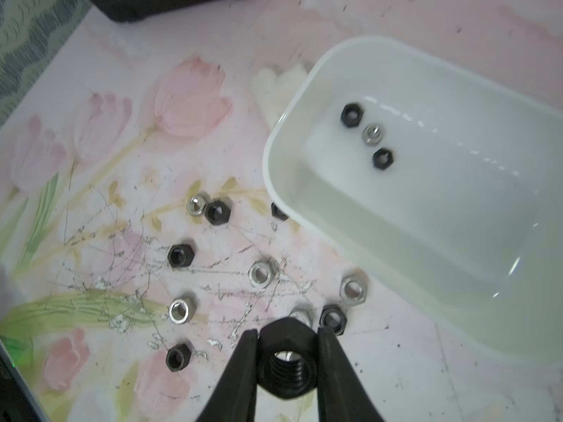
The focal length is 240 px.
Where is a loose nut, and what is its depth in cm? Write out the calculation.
Pixel: (260, 274)
Edges: (248, 273), (274, 273)
Size in pixels = 274 − 248 = 26 px
Real size ≈ 2.8 cm
Distance = focal length × real size / size in pixels = 240 × 2.8 / 26 = 25.8 cm
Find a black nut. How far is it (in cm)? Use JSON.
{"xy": [288, 369], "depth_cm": 9.2}
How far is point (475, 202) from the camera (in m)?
0.225
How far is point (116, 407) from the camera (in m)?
0.254
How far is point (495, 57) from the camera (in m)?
0.248
